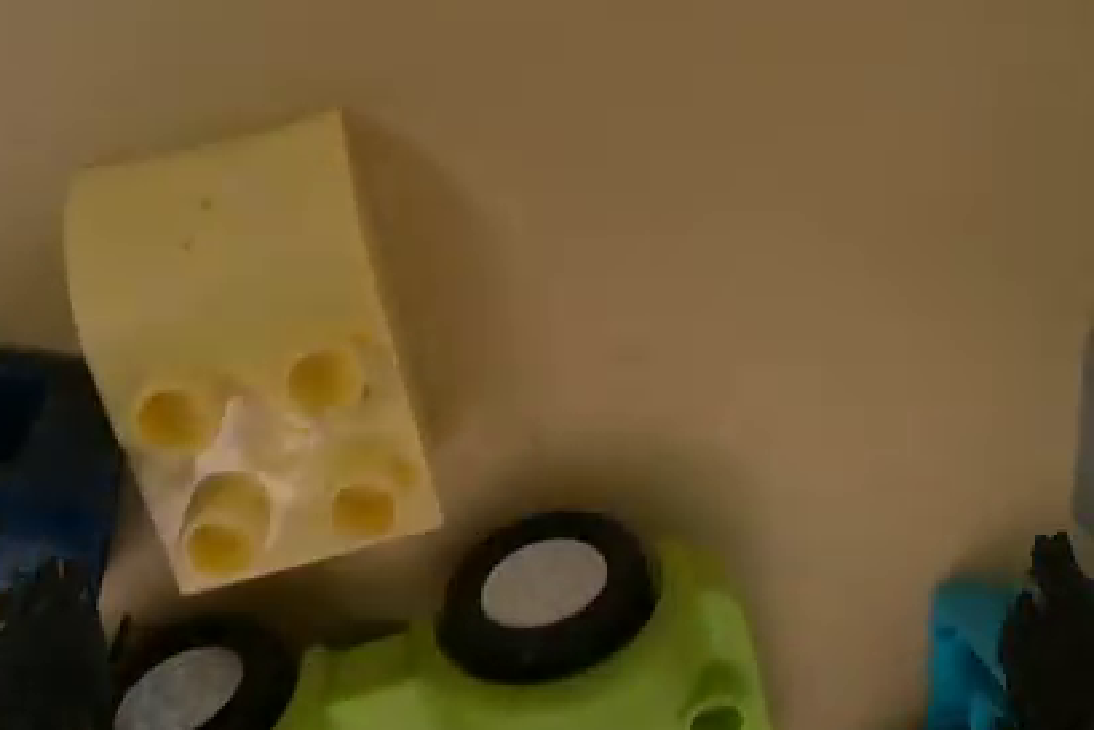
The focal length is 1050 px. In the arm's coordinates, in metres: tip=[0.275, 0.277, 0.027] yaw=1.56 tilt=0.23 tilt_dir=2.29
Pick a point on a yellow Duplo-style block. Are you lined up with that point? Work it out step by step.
Yellow Duplo-style block: at (239, 343)
Spot straight below the gripper: (482, 377)
Gap right in the picture ≈ -0.030 m
Gap up in the picture ≈ 0.016 m
Picture right, in the arm's axes = (cos(yaw), sin(yaw)) = (cos(1.56), sin(1.56)) = (0.011, 1.000)
Picture up, in the arm's axes = (-sin(yaw), cos(yaw)) = (-1.000, 0.011)
Move = gap right × picture right + gap up × picture up = -0.030 × (0.011, 1.000) + 0.016 × (-1.000, 0.011) = (-0.016, -0.030) m
New position = tip + move = (0.275, 0.277) + (-0.016, -0.030) = (0.259, 0.247) m
Distance to move = √((-0.016)² + (-0.030)²) = 0.034 m
Lined up (within 0.02 m)? 0.034 ≥ 0.02, so no
